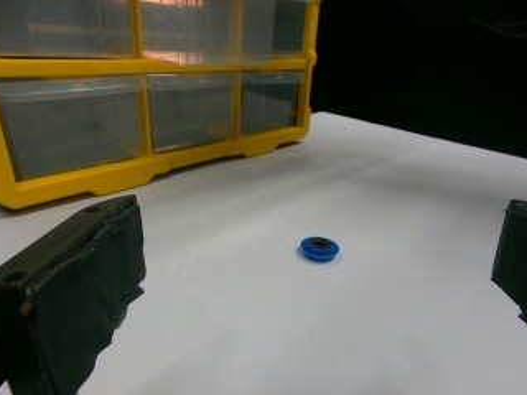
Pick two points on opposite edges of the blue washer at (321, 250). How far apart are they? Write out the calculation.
True size ≈ 2.7 cm
Edge pixels: (302, 250), (338, 250)
Size in the image = 338 - 302 = 36 px
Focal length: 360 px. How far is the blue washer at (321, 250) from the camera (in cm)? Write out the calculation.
Depth = focal length × true size / size in the image = 360 × 2.7 / 36 = 27.0 cm
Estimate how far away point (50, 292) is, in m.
0.059
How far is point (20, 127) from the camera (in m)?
0.277
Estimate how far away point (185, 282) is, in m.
0.230
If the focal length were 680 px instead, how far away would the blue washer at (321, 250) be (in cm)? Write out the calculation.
Depth = focal length × true size / size in the image = 680 × 2.7 / 36 = 51.0 cm
